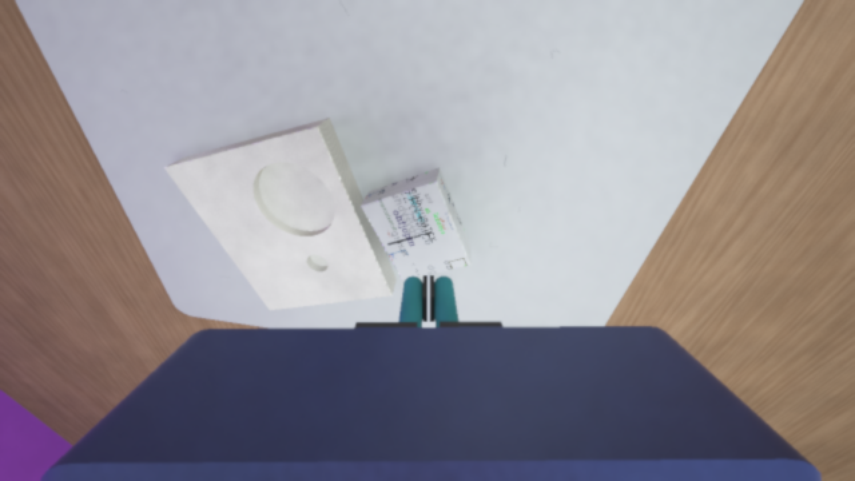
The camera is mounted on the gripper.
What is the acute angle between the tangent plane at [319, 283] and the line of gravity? ~90 deg
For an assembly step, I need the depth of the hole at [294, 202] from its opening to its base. ~0.7 centimetres
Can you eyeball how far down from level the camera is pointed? ~55 deg
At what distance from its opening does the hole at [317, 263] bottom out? ~0.7 centimetres
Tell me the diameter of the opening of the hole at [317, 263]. ~1.6 centimetres
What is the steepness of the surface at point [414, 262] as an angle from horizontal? ~0 deg
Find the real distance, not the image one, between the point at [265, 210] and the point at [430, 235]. ~11.2 centimetres
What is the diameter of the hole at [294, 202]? ~5.3 centimetres
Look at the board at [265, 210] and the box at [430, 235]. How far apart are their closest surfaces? ~0.6 centimetres
